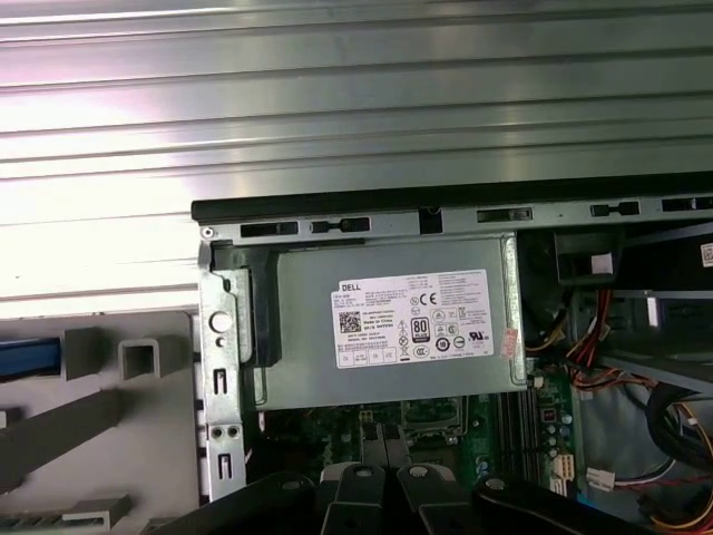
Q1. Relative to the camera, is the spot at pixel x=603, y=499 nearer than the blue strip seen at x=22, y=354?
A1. No.

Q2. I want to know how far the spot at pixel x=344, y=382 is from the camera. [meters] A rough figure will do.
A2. Approx. 0.21 m.

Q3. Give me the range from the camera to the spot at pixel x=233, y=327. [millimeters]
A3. Approx. 200 mm.

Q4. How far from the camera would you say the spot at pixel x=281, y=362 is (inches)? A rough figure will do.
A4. Approx. 8 in.

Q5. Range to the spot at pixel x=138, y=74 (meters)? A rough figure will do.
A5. Approx. 0.38 m.

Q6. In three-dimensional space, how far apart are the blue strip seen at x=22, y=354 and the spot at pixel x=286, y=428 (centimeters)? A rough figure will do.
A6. Approx. 19 cm.

